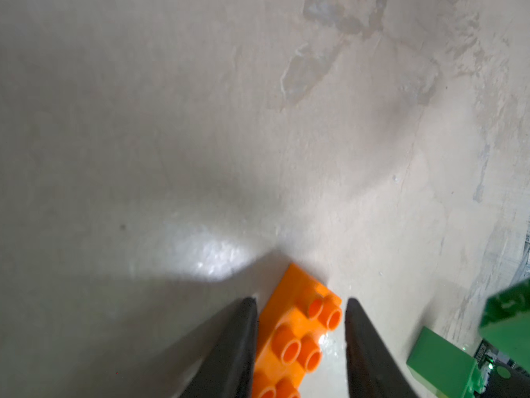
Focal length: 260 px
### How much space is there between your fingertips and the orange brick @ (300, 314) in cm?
0.1 cm

